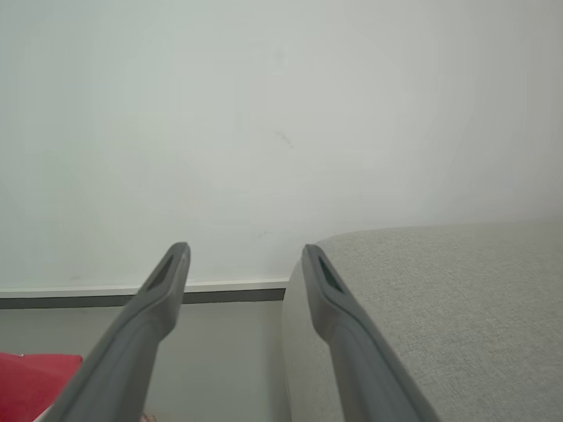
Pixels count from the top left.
Query: Depth to pixel (446,128), please.
Result: 0.649 m
Query: Depth to pixel (197,408), please.
Result: 0.508 m
Query: Depth to pixel (245,61), please.
Result: 0.553 m
Query: Depth to pixel (348,317), please.
Result: 0.076 m
Query: Depth to pixel (144,192), please.
Result: 0.626 m
